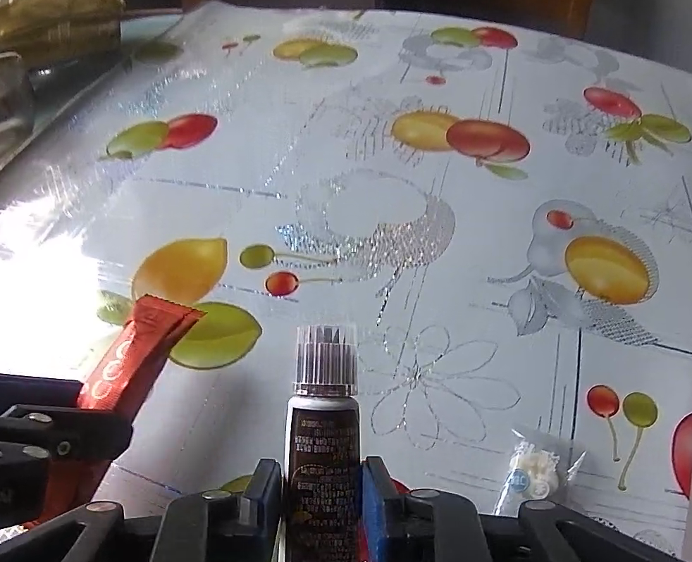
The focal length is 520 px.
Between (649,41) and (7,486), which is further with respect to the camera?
(649,41)

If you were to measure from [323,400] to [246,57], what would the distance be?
0.455 metres

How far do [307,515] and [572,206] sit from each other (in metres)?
0.277

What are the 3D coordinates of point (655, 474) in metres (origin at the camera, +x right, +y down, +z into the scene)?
(0.142, 0.082, 0.196)

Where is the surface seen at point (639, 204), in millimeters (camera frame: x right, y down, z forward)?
(203, -58, 322)

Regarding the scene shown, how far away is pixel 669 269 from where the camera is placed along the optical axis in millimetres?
281

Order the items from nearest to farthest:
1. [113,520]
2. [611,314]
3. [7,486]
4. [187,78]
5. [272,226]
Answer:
1. [113,520]
2. [7,486]
3. [611,314]
4. [272,226]
5. [187,78]

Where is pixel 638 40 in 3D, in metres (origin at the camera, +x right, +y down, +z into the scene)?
(0.783, -0.672, 1.152)

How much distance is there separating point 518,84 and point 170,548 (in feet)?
1.525

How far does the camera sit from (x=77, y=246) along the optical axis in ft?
1.022

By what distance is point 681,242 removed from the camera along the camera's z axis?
0.976ft

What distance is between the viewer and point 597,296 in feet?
0.875

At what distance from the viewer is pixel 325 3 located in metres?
1.060

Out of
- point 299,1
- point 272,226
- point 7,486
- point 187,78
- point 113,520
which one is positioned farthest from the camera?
point 299,1

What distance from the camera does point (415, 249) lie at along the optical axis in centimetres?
29.4

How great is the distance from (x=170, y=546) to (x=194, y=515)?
10 mm

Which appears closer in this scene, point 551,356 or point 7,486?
point 7,486

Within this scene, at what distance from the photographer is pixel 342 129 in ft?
1.262

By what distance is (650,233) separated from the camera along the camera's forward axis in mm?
303

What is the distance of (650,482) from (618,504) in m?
0.021

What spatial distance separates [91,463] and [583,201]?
12.59 inches

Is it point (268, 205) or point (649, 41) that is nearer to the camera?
point (268, 205)

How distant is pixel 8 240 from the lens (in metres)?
0.321
